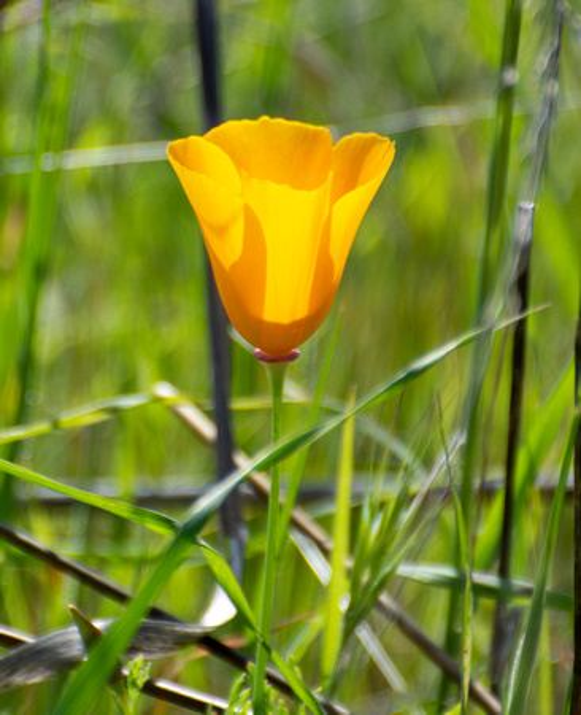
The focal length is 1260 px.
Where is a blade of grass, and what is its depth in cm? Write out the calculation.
Location: (337, 561)
Opposite edges: (327, 691), (353, 390)
Apparent span = √((353 - 327)² + (691 - 390)²) = 302 px
Physical span ≈ 5.7 cm
Depth = focal length · physical span / apparent span = 1260 · 5.7 / 302 = 23.8 cm
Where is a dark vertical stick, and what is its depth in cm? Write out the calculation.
Location: (510, 447)
Opposite edges: (496, 695), (529, 204)
Apparent span = √((529 - 496)² + (695 - 204)²) = 492 px
Physical span ≈ 10.2 cm
Depth = focal length · physical span / apparent span = 1260 · 10.2 / 492 = 26.1 cm
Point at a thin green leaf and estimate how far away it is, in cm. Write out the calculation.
Location: (329, 428)
Opposite edges: (189, 520), (519, 316)
Apparent span = √((519 - 189)² + (520 - 316)²) = 388 px
Physical span ≈ 5.8 cm
Depth = focal length · physical span / apparent span = 1260 · 5.8 / 388 = 18.8 cm
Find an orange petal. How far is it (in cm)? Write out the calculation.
Location: (288, 243)
Opposite edges: (267, 351), (288, 186)
Apparent span = √((288 - 267)² + (351 - 186)²) = 166 px
Physical span ≈ 2.8 cm
Depth = focal length · physical span / apparent span = 1260 · 2.8 / 166 = 21.3 cm
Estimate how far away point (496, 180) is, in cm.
24.8
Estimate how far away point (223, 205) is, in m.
0.209
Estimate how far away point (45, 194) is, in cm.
28.9
